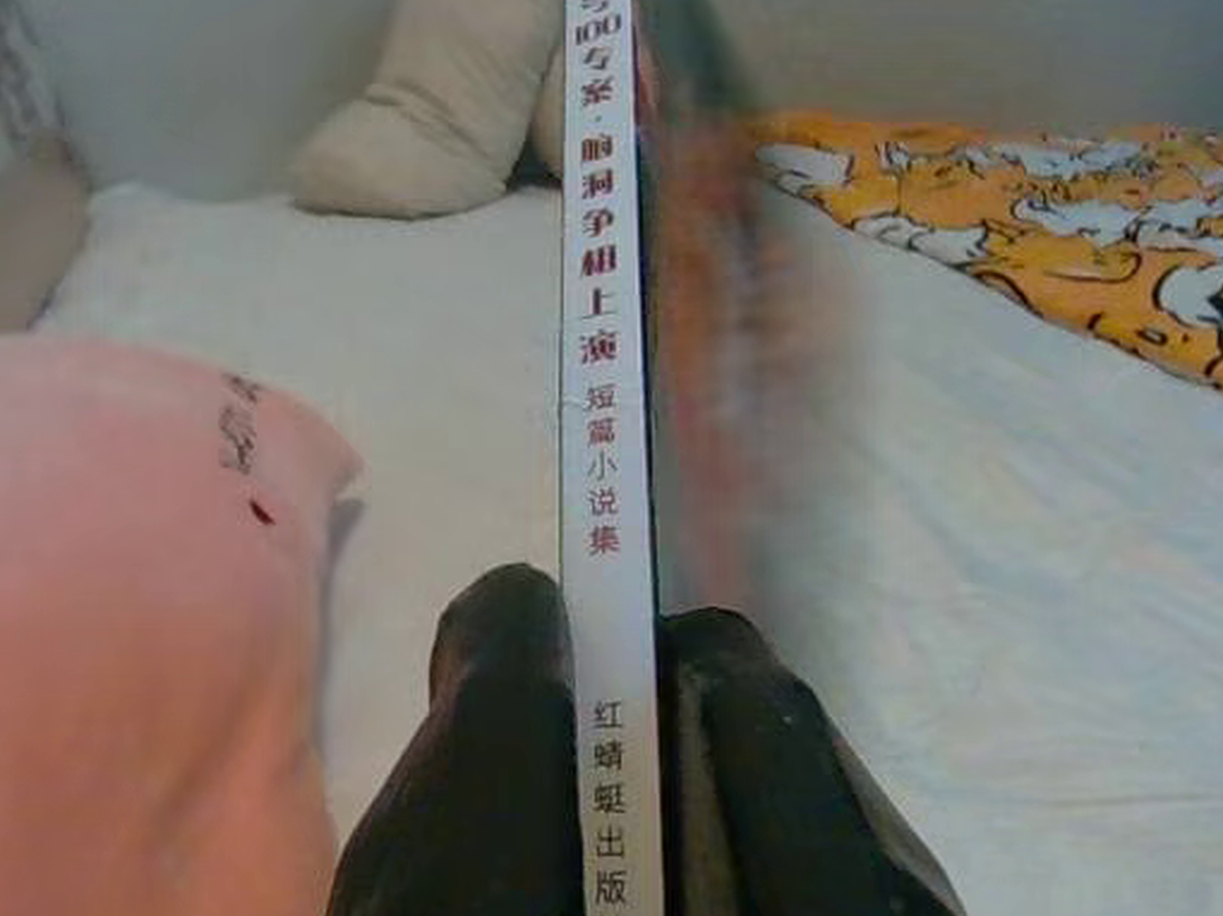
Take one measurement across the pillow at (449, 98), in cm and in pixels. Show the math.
True size ≈ 16.5 cm
Edges: (380, 68), (527, 133)
Apparent size = √((527 - 380)² + (133 - 68)²) = 161 px
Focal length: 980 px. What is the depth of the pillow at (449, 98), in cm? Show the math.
Distance from the camera = focal length × true size / apparent size = 980 × 16.5 / 161 = 100.4 cm
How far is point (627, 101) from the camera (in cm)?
10.6
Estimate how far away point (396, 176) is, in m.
0.964
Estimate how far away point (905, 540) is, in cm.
47.9
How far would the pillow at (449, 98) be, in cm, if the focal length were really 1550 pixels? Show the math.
Distance from the camera = focal length × true size / apparent size = 1550 × 16.5 / 161 = 158.9 cm
